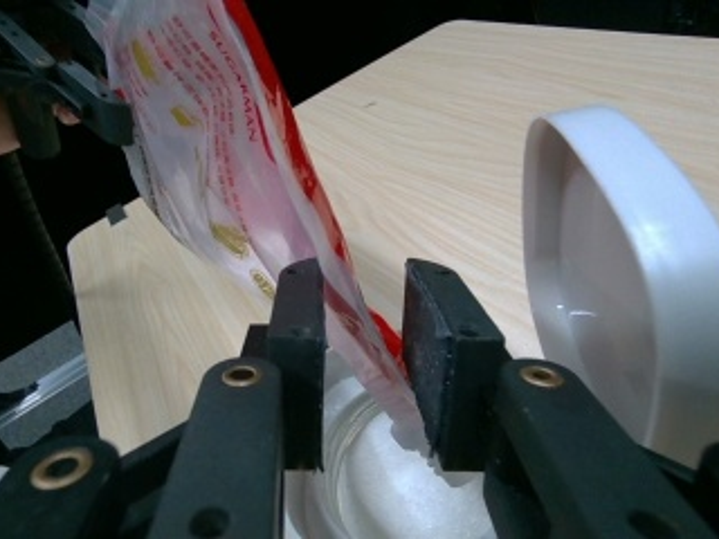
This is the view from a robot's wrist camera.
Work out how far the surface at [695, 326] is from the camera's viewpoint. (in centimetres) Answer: 7.0 centimetres
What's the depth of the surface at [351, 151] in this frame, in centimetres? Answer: 49.8 centimetres
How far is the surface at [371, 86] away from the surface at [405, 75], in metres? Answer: 0.043 metres
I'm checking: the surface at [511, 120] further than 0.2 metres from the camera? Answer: yep
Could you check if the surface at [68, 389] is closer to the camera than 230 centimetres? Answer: yep
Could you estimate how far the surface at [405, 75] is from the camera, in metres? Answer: 0.597 metres
